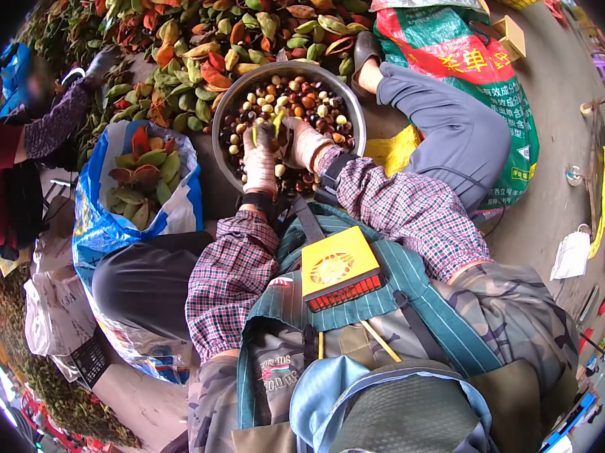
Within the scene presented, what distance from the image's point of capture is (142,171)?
45.6 cm

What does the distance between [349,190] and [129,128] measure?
600 millimetres

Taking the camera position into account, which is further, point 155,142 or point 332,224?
point 155,142

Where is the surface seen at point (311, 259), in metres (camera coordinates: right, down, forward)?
(0.011, 0.041, 0.288)

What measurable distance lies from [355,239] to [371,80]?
0.435 metres

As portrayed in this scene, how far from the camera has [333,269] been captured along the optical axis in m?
0.253

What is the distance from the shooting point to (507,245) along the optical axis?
1.897 ft

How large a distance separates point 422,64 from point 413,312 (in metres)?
0.598

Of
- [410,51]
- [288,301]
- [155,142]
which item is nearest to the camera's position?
[288,301]

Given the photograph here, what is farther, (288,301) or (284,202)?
(284,202)

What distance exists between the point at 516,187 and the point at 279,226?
0.615 metres

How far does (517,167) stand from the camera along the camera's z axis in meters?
0.385

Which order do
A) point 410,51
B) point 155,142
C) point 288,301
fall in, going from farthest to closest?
point 155,142 > point 410,51 > point 288,301

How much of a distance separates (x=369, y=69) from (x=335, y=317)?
1.832 feet

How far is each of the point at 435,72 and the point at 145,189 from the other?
0.793 meters

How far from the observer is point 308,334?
0.198 metres

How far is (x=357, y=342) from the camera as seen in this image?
186 mm

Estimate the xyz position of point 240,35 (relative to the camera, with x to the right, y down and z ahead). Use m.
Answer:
(-0.162, -0.492, 0.431)

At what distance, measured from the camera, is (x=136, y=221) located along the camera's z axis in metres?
0.464

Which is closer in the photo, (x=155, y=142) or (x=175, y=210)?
(x=175, y=210)

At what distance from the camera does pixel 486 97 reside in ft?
1.160

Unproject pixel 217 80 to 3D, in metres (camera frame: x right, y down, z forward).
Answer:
(-0.200, -0.344, 0.442)

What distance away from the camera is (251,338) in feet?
0.785
